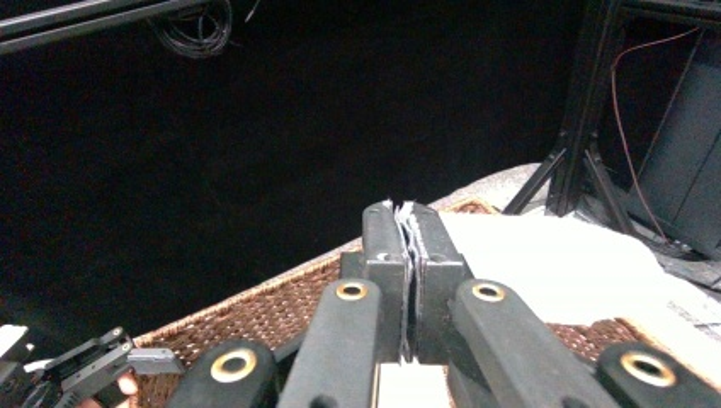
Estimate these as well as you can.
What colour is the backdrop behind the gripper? The backdrop is black.
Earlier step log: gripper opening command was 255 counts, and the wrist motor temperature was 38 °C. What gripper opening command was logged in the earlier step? The gripper opening command was 255 counts.
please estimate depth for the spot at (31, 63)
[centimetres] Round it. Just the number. 67
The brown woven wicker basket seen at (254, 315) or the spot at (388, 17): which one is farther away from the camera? spot at (388, 17)
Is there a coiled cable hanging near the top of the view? Yes, a coil of cable hangs near the top left.
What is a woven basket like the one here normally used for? Holding or carrying things
